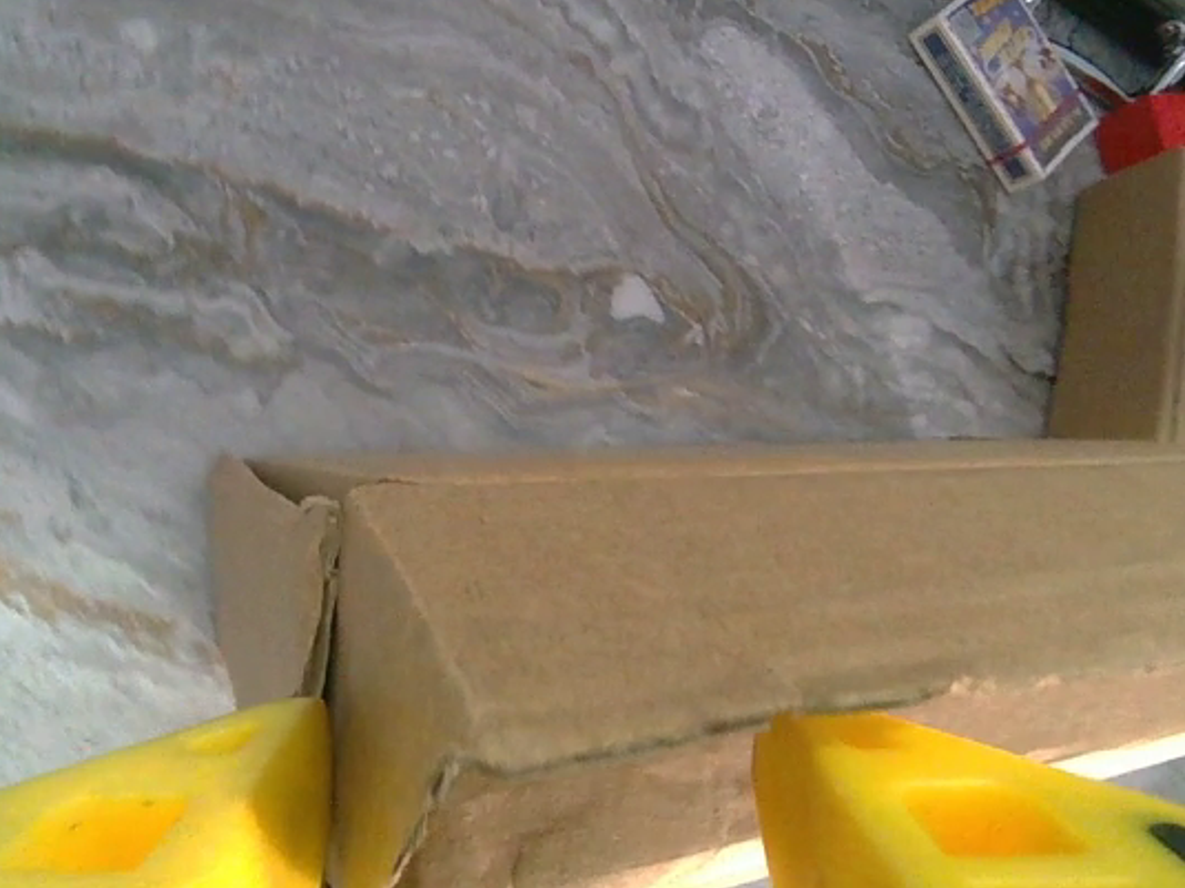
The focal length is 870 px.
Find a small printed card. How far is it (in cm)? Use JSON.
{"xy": [986, 49], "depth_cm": 38.6}
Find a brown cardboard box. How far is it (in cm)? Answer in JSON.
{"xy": [572, 636], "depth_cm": 8.8}
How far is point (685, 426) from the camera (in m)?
0.313
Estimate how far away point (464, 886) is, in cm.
8.6
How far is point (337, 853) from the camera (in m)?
0.092
